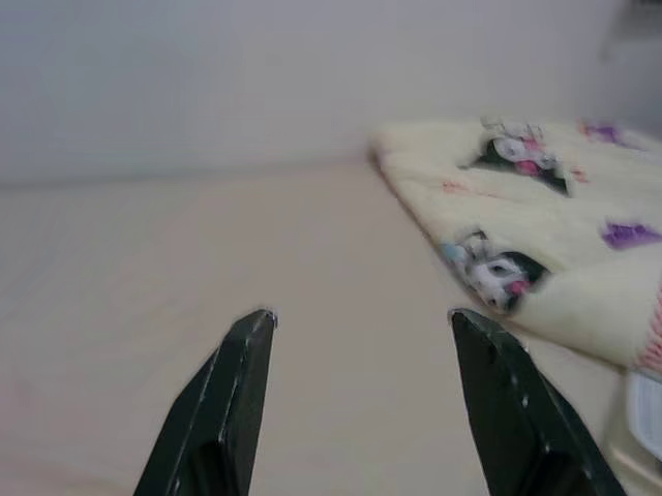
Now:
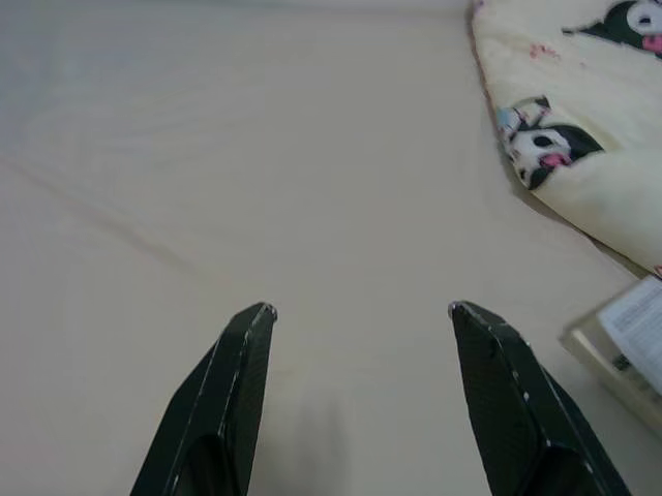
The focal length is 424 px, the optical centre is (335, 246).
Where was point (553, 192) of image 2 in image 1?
[529, 316]
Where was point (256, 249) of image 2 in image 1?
[282, 459]
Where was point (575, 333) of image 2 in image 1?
[611, 447]
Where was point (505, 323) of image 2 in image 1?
on the gripper
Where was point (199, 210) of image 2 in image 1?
hidden
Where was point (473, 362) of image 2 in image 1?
on the gripper
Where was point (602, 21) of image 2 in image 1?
[480, 154]
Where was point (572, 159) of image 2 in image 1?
[530, 283]
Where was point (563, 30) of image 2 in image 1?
[458, 166]
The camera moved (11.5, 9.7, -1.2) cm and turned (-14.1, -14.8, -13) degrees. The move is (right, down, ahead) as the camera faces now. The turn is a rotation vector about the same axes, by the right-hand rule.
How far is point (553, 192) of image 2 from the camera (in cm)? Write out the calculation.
Same point in image 1: (529, 316)
Lens distortion: small
With the camera's turn undone = (529, 316) rotated by (14.1, 14.8, 13) degrees = (662, 275)
Parallax in x = 662 - 553 = 109 px
Pixels from centre = 662 - 335 = 327 px
Depth = (focal length × move right - pixels from centre × move ahead) / parallax = (424 × 11.5 - 327 × (-1.2)) / 109 = (4876 - (-392.4)) / 109 = 5268.4 / 109 = 48.3 cm
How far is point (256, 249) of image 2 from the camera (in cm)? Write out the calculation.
Same point in image 1: (282, 459)
Lens distortion: small
With the camera's turn undone = (282, 459) rotated by (14.1, 14.8, 13) degrees = (360, 336)
Parallax in x = 360 - 256 = 104 px
Pixels from centre = 360 - 335 = 25 px
Depth = (focal length × move right - pixels from centre × move ahead) / parallax = (424 × 11.5 - 25 × (-1.2)) / 104 = (4876 - (-30)) / 104 = 4906 / 104 = 47.2 cm
